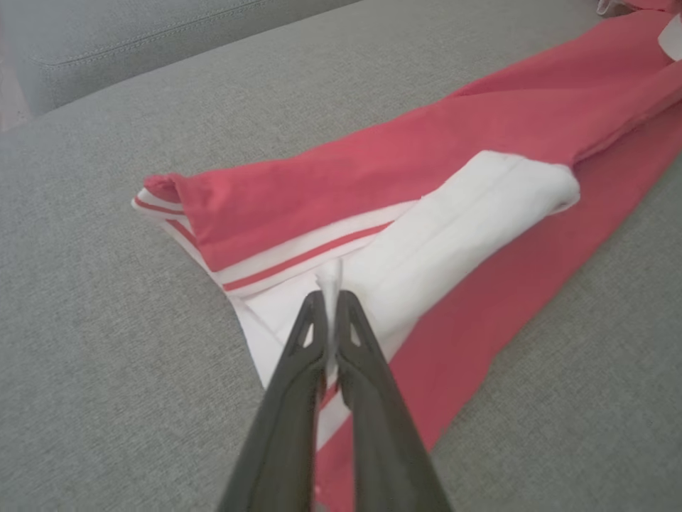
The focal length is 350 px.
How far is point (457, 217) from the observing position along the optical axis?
13.5 cm

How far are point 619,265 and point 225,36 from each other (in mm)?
493

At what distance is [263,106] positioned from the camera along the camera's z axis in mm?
253

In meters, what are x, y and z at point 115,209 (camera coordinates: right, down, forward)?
(-0.134, -0.028, 0.201)

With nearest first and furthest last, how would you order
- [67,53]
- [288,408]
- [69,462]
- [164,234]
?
[288,408] < [69,462] < [164,234] < [67,53]

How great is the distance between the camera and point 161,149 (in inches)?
9.02

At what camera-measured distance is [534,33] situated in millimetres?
310

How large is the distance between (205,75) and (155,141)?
0.092 m

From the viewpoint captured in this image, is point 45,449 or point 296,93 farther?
point 296,93

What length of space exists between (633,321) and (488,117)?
136mm

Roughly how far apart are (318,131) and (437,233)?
136 mm

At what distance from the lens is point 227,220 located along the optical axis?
0.155 metres

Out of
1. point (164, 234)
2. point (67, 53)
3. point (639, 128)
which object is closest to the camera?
point (164, 234)

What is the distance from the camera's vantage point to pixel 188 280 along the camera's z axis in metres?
0.175

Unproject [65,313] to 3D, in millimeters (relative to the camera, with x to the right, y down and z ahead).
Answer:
(-138, 29, 166)

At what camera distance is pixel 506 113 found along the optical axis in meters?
0.215

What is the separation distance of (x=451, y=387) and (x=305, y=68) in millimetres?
257

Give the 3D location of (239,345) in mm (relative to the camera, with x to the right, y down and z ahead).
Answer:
(-47, 42, 159)

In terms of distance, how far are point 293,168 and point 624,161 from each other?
0.201 metres

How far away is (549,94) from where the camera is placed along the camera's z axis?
0.229 metres

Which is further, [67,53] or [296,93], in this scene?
[67,53]

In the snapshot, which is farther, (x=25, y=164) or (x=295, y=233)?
(x=25, y=164)

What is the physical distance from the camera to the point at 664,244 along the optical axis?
7.85 inches
